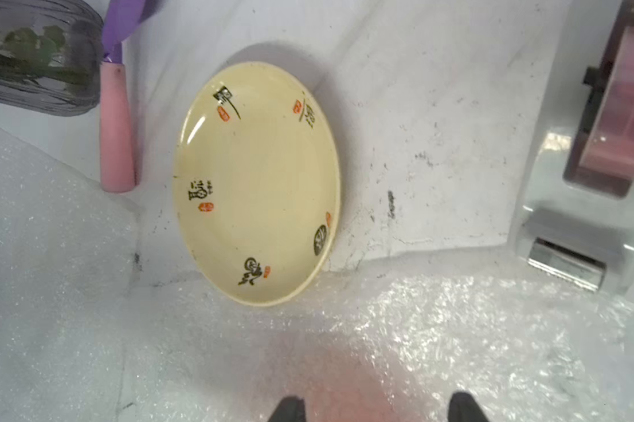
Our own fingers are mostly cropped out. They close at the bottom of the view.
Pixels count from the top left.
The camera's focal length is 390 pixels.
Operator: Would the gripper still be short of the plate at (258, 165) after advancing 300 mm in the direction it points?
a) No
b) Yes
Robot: a
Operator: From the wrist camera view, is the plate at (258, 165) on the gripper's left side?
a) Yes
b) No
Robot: a
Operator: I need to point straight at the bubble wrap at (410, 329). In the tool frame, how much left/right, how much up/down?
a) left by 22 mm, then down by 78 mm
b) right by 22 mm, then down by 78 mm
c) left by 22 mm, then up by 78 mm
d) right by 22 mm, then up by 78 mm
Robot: b
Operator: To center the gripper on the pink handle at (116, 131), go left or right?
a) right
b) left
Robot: b
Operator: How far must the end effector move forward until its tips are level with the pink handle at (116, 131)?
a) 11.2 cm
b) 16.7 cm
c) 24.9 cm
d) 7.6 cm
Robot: c
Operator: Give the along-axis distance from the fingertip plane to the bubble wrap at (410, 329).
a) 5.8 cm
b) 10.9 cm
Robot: b
